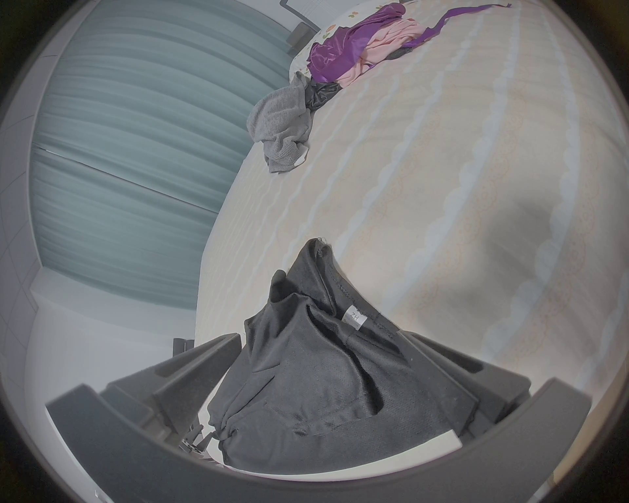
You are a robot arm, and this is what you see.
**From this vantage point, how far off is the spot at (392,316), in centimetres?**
Roughly 12.1 cm

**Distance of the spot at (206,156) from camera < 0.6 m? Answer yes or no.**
No

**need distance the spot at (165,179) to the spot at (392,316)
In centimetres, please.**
Roughly 175.2 cm

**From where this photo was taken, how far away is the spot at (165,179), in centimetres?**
Roughly 107.8 cm

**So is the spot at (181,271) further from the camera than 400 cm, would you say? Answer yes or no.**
No

